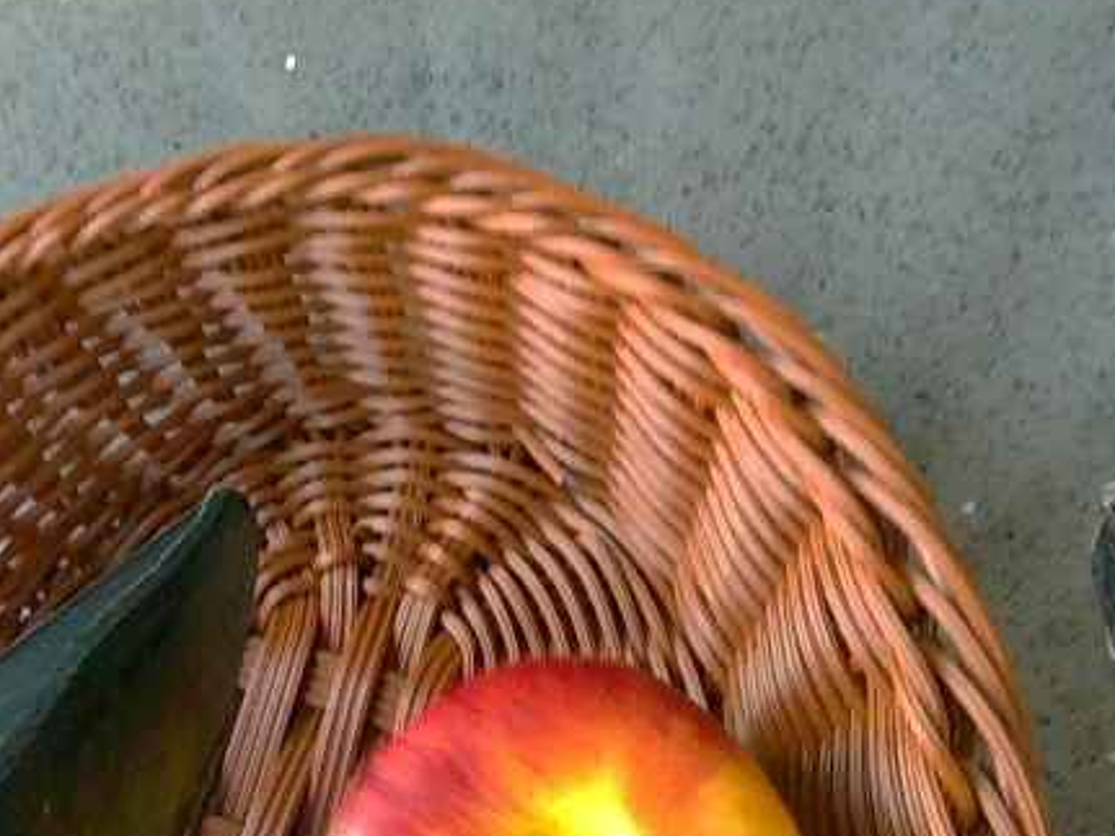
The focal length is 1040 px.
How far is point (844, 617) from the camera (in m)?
0.155
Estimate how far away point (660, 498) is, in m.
0.200
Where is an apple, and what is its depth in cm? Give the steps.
Position in the image: (560, 788)
Edges: (355, 788), (772, 788)
Apparent size = 772 - 355 = 417 px
Real size ≈ 5.7 cm
Distance from the camera = focal length * real size / apparent size = 1040 * 5.7 / 417 = 14.2 cm
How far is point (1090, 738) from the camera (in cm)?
20.0
